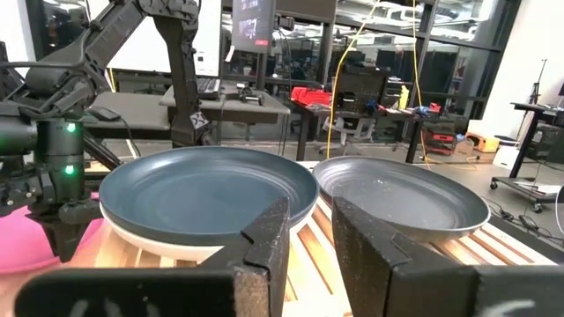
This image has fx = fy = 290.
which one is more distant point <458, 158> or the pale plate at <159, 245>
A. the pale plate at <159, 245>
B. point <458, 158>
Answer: B. point <458, 158>
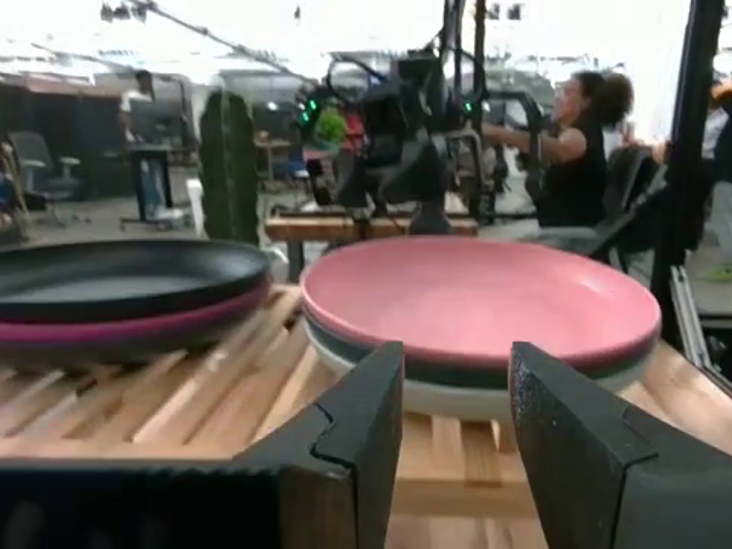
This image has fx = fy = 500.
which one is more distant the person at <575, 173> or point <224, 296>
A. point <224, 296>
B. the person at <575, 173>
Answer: B. the person at <575, 173>
